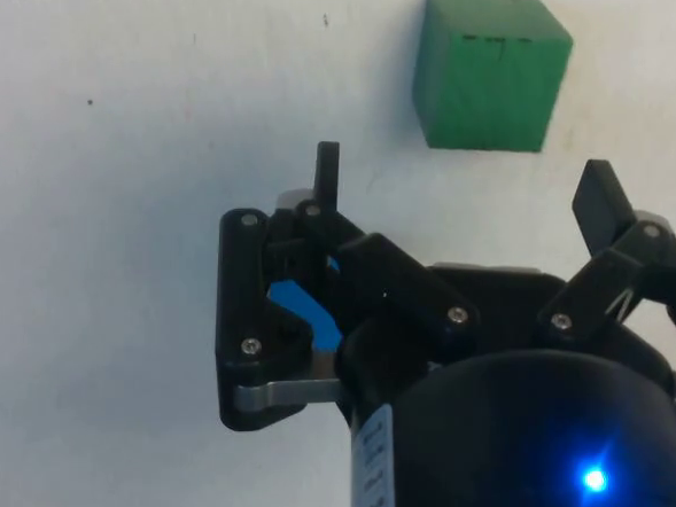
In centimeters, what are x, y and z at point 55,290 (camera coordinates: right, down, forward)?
(-15.4, 2.0, 38.6)

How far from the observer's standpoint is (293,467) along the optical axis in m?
0.495

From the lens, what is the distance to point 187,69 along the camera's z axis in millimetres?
316

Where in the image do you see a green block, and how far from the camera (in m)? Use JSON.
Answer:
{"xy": [490, 71], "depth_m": 0.274}

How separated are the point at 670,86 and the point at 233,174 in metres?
0.215

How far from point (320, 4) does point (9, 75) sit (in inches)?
5.54

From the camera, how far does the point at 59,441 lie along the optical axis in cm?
46.0

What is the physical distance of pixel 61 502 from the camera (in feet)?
1.641

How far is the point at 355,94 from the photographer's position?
0.327 meters

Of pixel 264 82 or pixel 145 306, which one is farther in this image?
pixel 145 306

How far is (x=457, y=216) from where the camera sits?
1.219ft

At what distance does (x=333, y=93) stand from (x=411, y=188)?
0.066 m

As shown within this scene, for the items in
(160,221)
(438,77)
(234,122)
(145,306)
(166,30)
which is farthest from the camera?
(145,306)

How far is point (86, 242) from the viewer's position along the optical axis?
368mm

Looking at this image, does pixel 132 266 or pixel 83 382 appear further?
pixel 83 382

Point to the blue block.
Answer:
[304, 307]

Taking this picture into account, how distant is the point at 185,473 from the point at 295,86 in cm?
29.8

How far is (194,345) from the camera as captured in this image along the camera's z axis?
0.418 meters

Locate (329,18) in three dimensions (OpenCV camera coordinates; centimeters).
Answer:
(-0.3, -10.2, 30.5)
